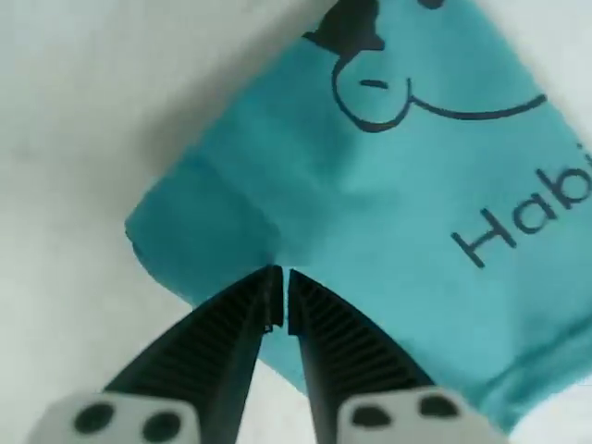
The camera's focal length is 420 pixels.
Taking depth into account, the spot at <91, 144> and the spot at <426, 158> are 13.2 cm apart.
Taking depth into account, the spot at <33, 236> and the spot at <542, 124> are 21.0 cm apart.
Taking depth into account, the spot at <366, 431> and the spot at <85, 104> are 15.6 cm apart.
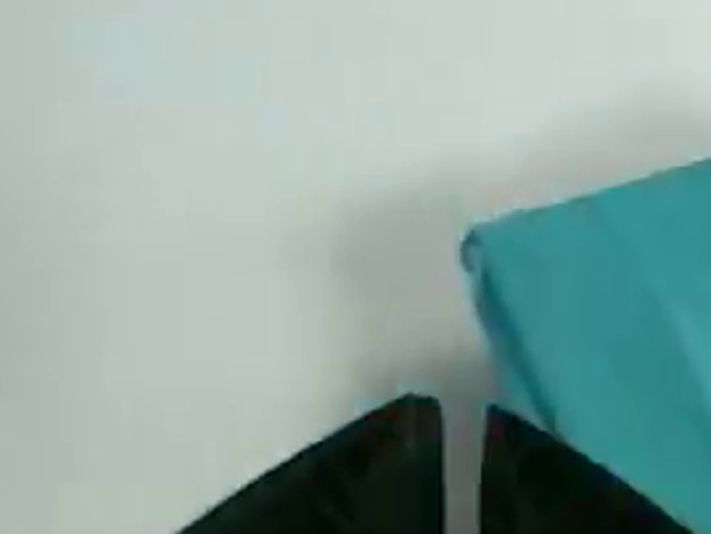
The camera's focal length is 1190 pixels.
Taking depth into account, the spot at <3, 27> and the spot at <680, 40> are 22.1 cm apart.
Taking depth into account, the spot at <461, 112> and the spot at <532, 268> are 11.9 cm apart.
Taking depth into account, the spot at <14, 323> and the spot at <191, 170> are 6.9 cm apart.
